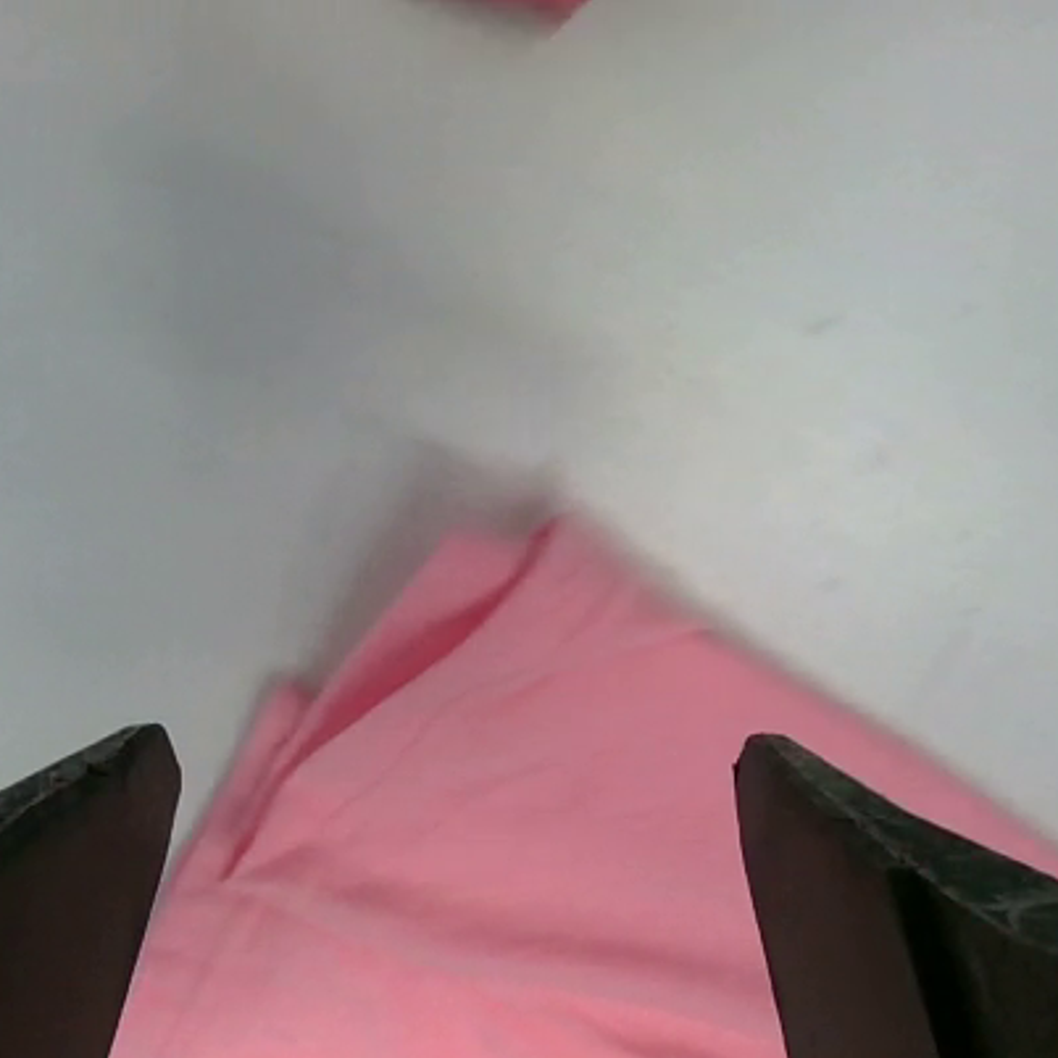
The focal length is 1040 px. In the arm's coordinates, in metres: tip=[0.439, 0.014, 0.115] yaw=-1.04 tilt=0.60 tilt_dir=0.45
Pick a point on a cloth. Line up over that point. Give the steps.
Cloth: pixel (451, 959)
Spot straight below the gripper: (446, 590)
Offset right in the image ≈ 0.000 m
Offset up in the image ≈ -0.103 m
Image right, in the arm's axes = (cos(yaw), sin(yaw)) = (cos(-1.04), sin(-1.04)) = (0.506, -0.862)
Image up, in the arm's axes = (-sin(yaw), cos(yaw)) = (0.862, 0.506)
Move = offset right × image right + offset up × image up = 0.000 × (0.506, -0.862) + (-0.103) × (0.862, 0.506) = (-0.089, -0.052) m
Goal = tip + move = (0.439, 0.014) + (-0.089, -0.052) = (0.350, -0.038) m
Distance to move = √((-0.089)² + (-0.052)²) = 0.103 m
Lined up before the move (within 0.02 m)? 0.103 ≥ 0.02, so no
